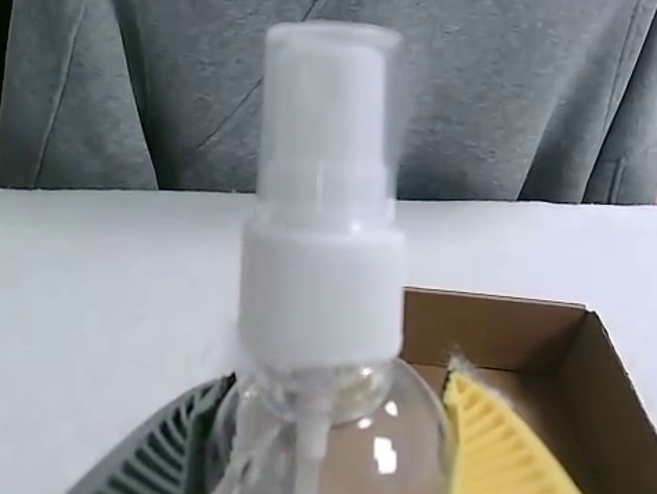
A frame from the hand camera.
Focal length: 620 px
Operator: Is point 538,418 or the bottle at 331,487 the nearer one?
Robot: The bottle at 331,487, it seems.
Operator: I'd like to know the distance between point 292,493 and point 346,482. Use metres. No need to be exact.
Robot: Roughly 0.01 m.
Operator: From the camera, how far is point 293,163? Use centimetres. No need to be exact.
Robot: The depth is 12 cm.
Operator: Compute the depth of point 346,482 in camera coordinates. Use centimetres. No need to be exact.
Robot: I'd say 12 cm.
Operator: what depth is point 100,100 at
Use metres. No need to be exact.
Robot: I'd estimate 0.43 m.
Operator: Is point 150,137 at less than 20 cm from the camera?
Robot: no
